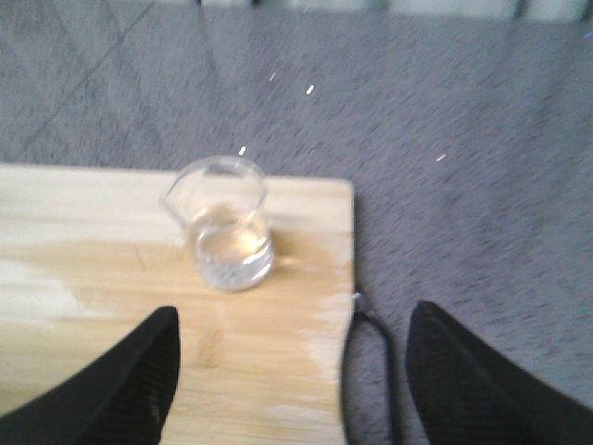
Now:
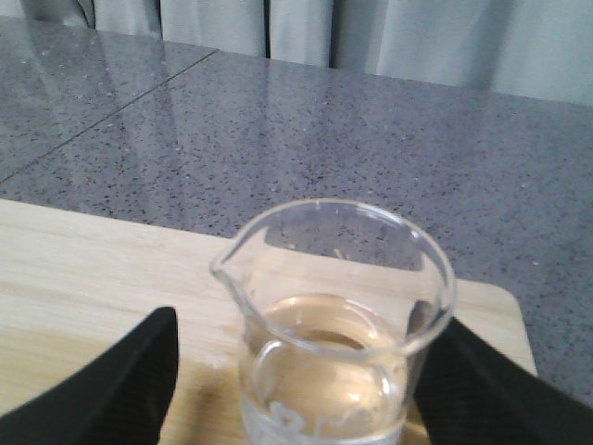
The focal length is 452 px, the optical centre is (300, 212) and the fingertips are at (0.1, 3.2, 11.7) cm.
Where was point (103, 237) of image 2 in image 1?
[100, 182]
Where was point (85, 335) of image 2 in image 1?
[109, 238]
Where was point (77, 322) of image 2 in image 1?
[102, 232]
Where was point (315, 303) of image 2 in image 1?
[216, 208]
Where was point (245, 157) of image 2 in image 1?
[189, 105]
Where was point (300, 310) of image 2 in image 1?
[209, 214]
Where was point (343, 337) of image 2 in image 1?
[234, 220]
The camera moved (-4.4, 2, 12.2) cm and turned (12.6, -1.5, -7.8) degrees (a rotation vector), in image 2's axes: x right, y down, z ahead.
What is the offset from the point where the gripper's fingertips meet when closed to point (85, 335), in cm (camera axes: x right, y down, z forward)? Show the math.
In image 1: (109, 238)
Lens distortion: small
Corrected for the turn = (109, 238) rotated by (-12.6, 1.5, 7.8) degrees = (108, 313)
Parallax in x = 108 - 85 = 23 px
Pixels from centre = 108 - 300 = -192 px
Depth = (focal length · move right - pixels from centre · move ahead) / parallax = (452 · (-4.4) - (-192) · 12.2) / 23 = (-1988.8 - (-2342.4)) / 23 = 353.6 / 23 = 15.4 cm
Right of the camera = (x - centre x) · depth / focal length = (85 - 300) · 15.4 / 452 = -7.3 cm
Down from the camera = (y - centre y) · depth / focal length = (335 - 212) · 15.4 / 452 = 4.2 cm
From the fingertips = (right, down, depth) - fingertips = (-7.3, 4.2, 15.4) - (0.1, 3.2, 11.7) = (-7.4, 1.0, 3.7) cm
Is that point where the fingertips would close? no
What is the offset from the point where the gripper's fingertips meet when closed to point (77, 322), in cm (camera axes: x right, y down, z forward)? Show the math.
In image 1: (102, 232)
Lens distortion: small
Corrected for the turn = (102, 232) rotated by (-12.6, 1.5, 7.8) degrees = (103, 306)
Parallax in x = 103 - 77 = 26 px
Pixels from centre = 103 - 300 = -197 px
Depth = (focal length · move right - pixels from centre · move ahead) / parallax = (452 · (-4.4) - (-197) · 12.2) / 26 = (-1988.8 - (-2403.4)) / 26 = 414.6 / 26 = 15.9 cm
Right of the camera = (x - centre x) · depth / focal length = (77 - 300) · 15.9 / 452 = -7.8 cm
Down from the camera = (y - centre y) · depth / focal length = (322 - 212) · 15.9 / 452 = 3.9 cm
From the fingertips = (right, down, depth) - fingertips = (-7.8, 3.9, 15.9) - (0.1, 3.2, 11.7) = (-7.9, 0.7, 4.2) cm
Is that point where the fingertips would close? no
